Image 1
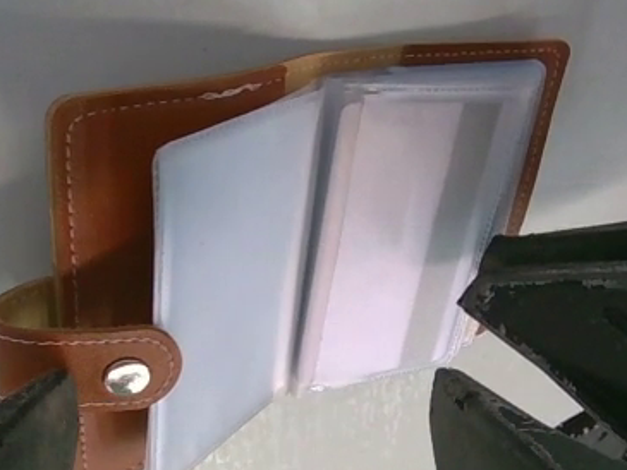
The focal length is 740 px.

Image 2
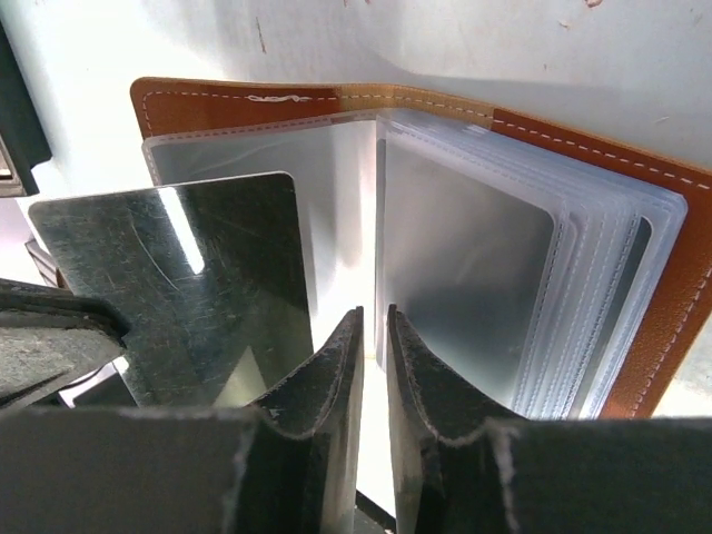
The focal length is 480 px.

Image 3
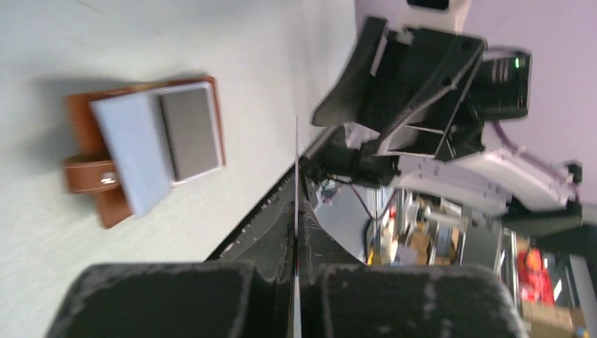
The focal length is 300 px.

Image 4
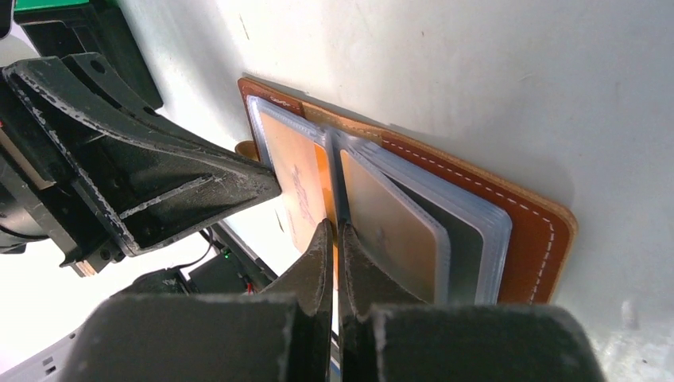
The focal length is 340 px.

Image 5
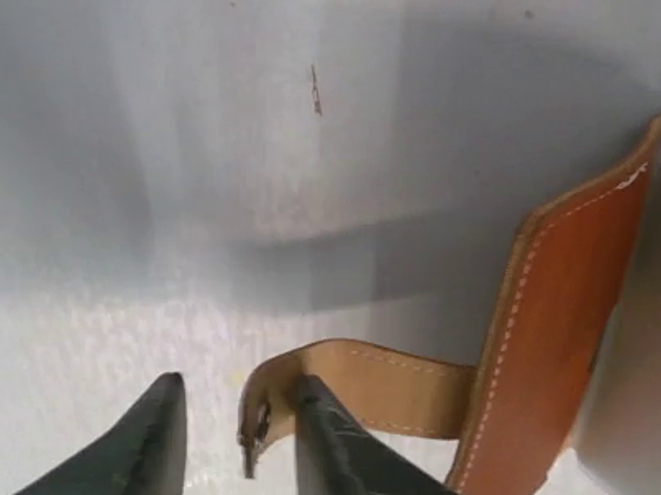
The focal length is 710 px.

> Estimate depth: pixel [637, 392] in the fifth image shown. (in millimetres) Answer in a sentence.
I'd estimate 176 millimeters.
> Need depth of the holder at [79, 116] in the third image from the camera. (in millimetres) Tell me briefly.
Close to 206 millimeters.
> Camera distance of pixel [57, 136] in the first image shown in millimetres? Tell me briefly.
144 millimeters from the camera.
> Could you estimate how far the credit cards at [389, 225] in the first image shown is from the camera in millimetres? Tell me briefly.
204 millimeters, roughly.
